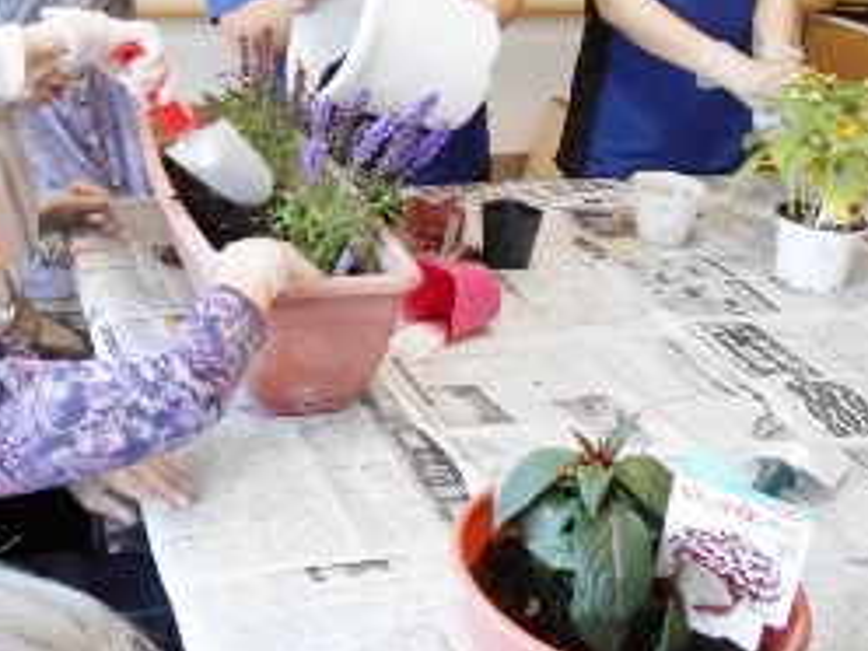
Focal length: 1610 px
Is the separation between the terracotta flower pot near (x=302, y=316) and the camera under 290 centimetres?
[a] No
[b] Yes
[b] Yes
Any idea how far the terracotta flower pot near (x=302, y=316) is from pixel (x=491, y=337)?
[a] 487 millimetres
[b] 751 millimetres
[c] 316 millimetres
[c] 316 millimetres
